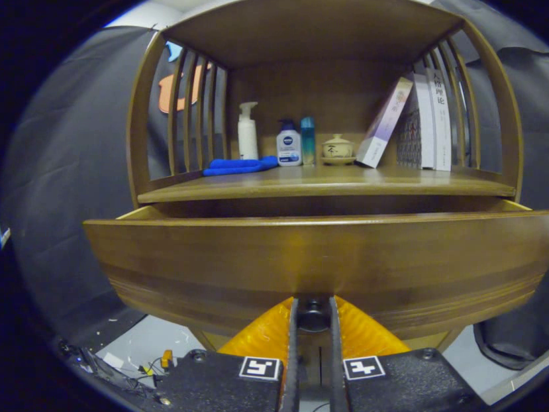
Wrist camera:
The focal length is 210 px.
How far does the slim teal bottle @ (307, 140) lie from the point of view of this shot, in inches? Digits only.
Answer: 20.2
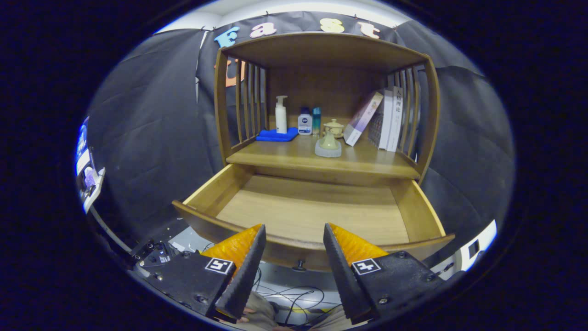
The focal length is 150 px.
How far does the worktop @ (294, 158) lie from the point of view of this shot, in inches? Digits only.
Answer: 15.0
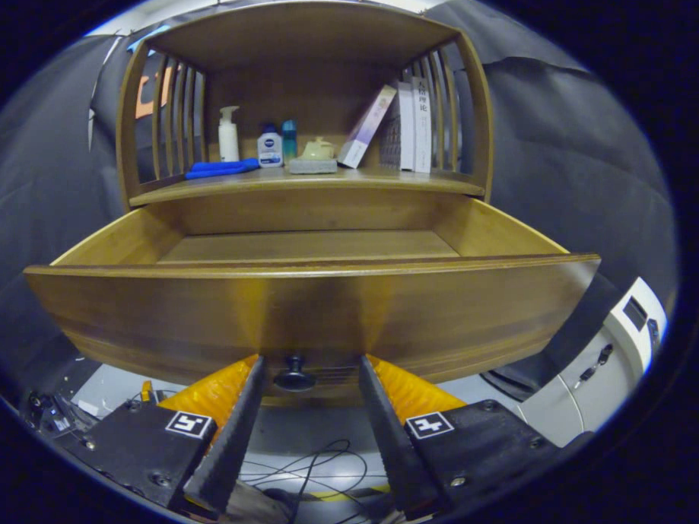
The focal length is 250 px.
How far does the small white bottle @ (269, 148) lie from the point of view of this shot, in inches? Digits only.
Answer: 20.5
